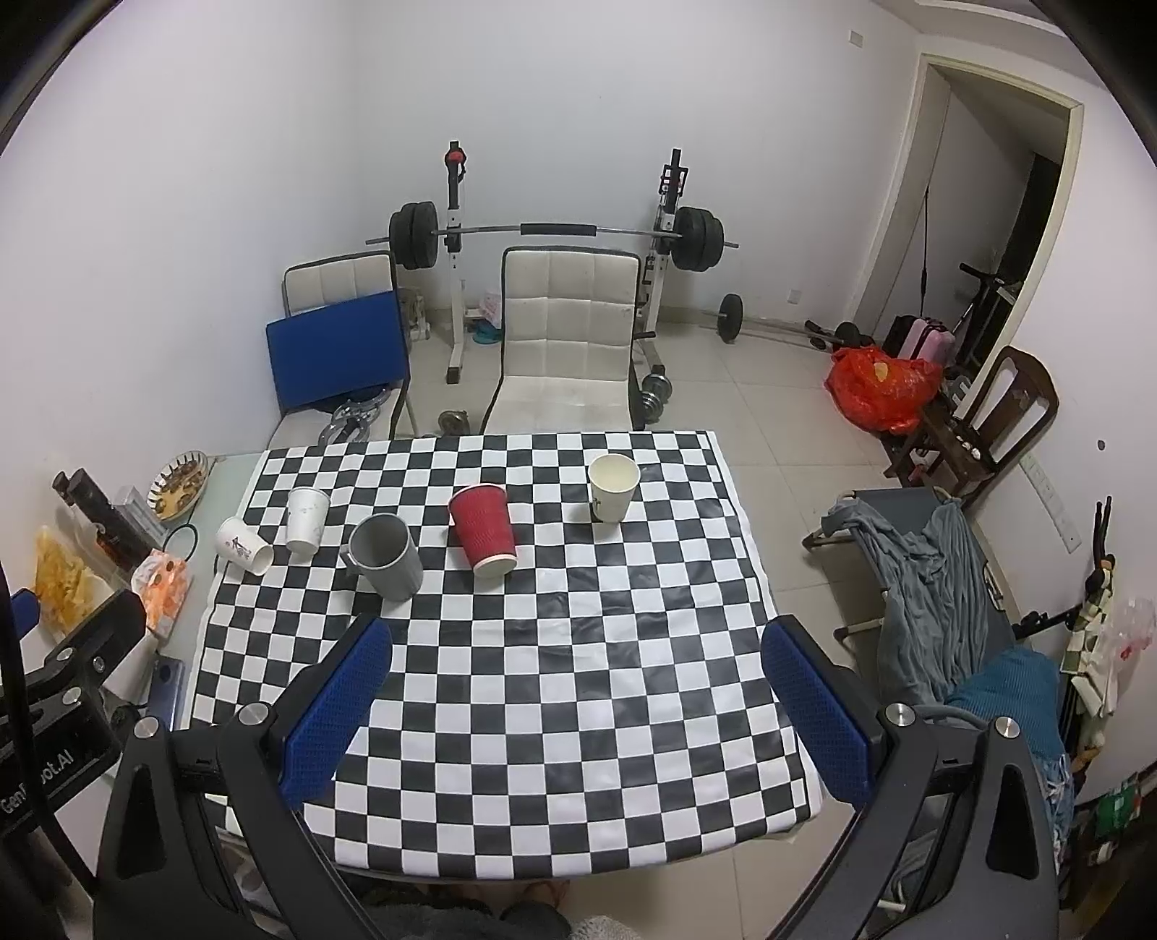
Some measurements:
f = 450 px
If a robot mixed up left and right and fetched what it thought was the right one of the white paper cup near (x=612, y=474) and the white mug near (x=238, y=543) in this image, which would it bring, the white paper cup or the white mug near (x=238, y=543)?
Answer: The white mug.
Consider two statements: the white paper cup is to the right of the white mug near (x=238, y=543), and the white paper cup is to the left of the white mug near (x=238, y=543). Which statement fails, the second claim or the first claim?
Answer: The second claim.
